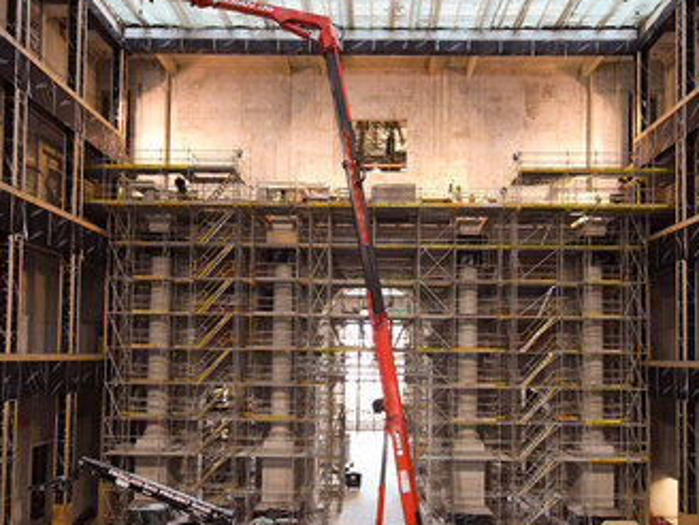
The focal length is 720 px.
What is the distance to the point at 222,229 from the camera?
23.4 metres

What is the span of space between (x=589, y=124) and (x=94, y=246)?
17.1 meters

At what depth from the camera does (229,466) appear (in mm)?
23690

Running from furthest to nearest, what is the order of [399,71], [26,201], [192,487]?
[399,71]
[192,487]
[26,201]

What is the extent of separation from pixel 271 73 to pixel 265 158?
3.09 metres

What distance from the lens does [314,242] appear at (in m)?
23.1

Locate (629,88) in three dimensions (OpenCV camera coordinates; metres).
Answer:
(9.86, -6.09, 25.20)

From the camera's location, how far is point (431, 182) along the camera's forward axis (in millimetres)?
25355

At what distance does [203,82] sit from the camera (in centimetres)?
2598

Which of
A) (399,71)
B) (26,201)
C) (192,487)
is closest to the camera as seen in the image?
(26,201)

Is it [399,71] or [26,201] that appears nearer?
[26,201]

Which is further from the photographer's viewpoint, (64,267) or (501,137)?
(501,137)

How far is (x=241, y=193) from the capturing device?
80.6 ft

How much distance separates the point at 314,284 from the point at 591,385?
9.18m

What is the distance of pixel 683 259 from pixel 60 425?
18.2 metres

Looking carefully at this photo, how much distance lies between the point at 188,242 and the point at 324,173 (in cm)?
548

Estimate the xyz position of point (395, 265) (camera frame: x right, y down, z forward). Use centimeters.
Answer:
(156, 12, 2430)

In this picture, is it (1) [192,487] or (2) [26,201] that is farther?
(1) [192,487]

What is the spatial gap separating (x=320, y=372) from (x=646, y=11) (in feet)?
51.0

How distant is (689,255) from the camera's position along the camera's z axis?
19.4 metres

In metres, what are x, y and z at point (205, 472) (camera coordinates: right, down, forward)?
(-4.49, 6.58, 22.44)

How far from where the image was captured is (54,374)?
773 inches

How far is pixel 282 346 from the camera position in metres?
22.3
